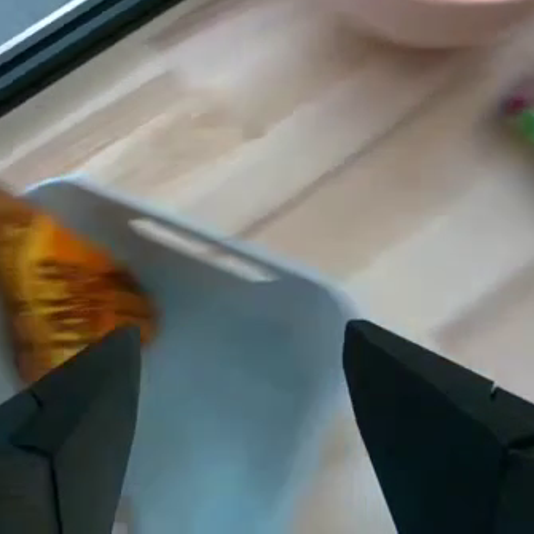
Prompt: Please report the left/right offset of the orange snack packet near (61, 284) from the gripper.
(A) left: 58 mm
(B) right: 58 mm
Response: (A) left: 58 mm

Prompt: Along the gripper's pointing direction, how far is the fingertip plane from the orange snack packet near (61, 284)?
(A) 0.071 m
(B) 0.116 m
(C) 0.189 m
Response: (A) 0.071 m

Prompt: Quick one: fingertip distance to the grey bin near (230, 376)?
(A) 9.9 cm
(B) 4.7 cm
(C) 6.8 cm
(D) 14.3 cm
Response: (D) 14.3 cm

